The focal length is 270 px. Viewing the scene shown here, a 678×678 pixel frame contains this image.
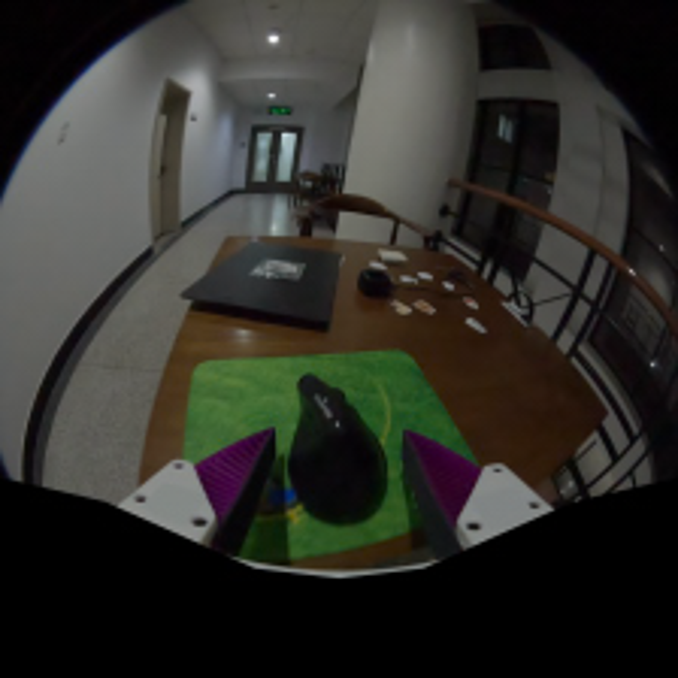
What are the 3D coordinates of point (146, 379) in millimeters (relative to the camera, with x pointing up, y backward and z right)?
(-207, -1040, -953)

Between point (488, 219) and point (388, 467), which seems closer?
point (388, 467)

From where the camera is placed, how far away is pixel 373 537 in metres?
0.149

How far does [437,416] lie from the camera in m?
0.251

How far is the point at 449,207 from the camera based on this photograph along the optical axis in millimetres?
1450

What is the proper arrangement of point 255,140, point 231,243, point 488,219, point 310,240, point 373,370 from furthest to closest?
point 255,140
point 488,219
point 310,240
point 231,243
point 373,370

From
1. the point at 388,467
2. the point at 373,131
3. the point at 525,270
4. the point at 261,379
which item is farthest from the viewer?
the point at 525,270

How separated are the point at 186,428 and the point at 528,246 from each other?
4.752 m

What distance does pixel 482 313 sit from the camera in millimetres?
478

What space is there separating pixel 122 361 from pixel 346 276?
1363 millimetres

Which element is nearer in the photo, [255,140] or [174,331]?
[174,331]

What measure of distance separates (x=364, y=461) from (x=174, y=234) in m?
3.723

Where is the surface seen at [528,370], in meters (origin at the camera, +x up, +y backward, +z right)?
(-0.053, -0.344, 0.304)

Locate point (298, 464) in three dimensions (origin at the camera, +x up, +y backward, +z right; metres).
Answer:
(-0.085, -0.163, -0.028)

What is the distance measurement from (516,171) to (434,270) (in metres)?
4.569

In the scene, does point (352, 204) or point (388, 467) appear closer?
point (388, 467)

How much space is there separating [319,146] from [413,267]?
22.137 feet

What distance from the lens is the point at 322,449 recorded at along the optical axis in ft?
0.497

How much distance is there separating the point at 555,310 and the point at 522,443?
3.554 meters

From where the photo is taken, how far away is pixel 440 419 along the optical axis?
0.248 metres

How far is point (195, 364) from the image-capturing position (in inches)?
10.25

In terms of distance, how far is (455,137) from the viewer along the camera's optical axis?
1150 mm

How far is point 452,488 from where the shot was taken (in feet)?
0.294
